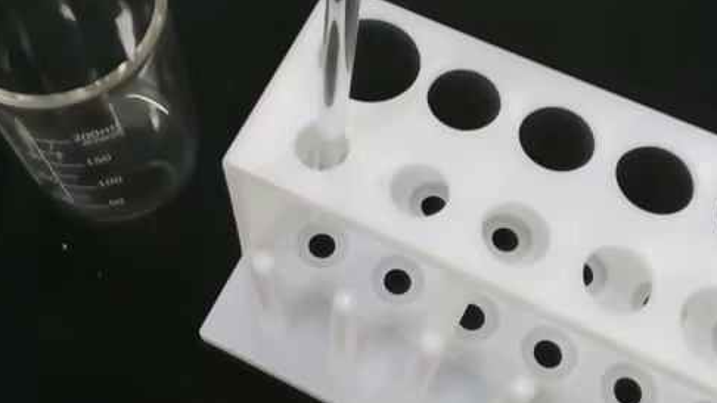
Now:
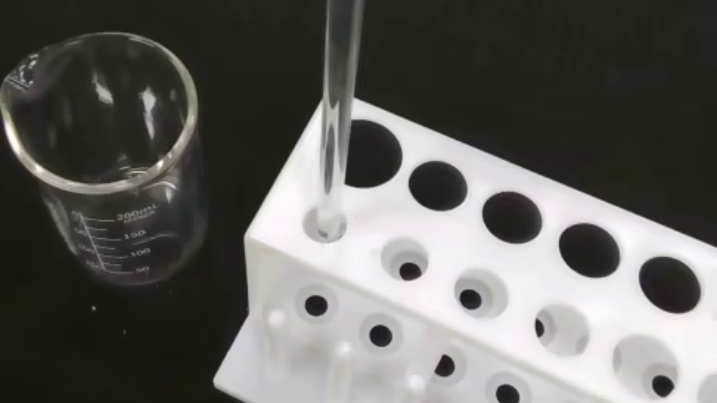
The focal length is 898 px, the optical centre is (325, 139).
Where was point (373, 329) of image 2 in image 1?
[389, 274]
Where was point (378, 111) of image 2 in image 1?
[392, 10]
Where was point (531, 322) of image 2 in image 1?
[579, 269]
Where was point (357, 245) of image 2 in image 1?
[364, 174]
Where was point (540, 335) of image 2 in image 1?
[589, 284]
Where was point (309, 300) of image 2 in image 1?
[313, 239]
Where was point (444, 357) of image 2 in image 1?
[471, 308]
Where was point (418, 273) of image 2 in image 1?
[441, 209]
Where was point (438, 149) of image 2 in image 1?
[466, 55]
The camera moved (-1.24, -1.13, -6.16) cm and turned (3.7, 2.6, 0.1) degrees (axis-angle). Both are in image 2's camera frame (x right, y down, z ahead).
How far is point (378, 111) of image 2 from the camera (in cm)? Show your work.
Match in image 1: (392, 10)
Lens distortion: small
Corrected for the turn = (392, 10) rotated by (-3.7, -2.6, -0.1) degrees = (351, 69)
Shift in y = 69 − 111 = -42 px
Pixels from centre = 69 − 139 = -70 px
Depth = (focal length × move down − pixels from centre × move ahead) / shift = (898 × (-1.13) − (-70) × (-6.16)) / (-42) = (-1014.74 − 431.2) / (-42) = -1445.94 / (-42) = 34.4 cm
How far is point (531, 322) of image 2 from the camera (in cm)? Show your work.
Match in image 1: (579, 269)
Lens distortion: small
Corrected for the turn = (579, 269) rotated by (-3.7, -2.6, -0.1) degrees = (538, 327)
Shift in x = 538 − 531 = 7 px, too small to triangulate
Depth ≈ 30.0 cm
